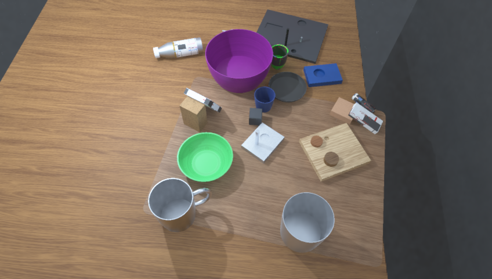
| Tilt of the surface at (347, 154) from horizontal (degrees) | 0 |
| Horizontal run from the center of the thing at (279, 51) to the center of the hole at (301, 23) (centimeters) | 20 |
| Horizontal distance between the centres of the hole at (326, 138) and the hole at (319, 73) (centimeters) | 22 |
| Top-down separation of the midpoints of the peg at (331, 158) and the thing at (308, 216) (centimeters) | 19 |
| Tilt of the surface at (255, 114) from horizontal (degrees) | 0 |
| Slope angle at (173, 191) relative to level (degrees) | 86 |
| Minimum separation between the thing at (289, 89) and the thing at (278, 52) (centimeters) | 2 |
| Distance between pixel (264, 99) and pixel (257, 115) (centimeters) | 8 |
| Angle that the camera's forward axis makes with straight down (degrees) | 31 |
